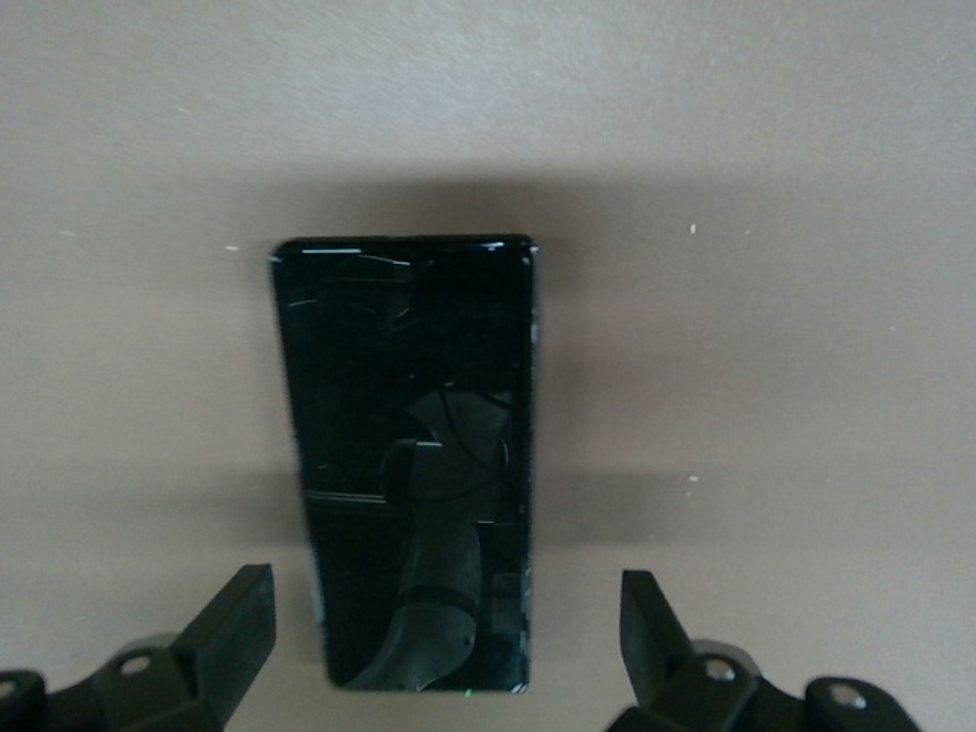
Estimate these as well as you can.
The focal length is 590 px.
Prompt: you're the gripper. is the phone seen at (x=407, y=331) less than 3 cm from your fingertips?
Response: Nope.

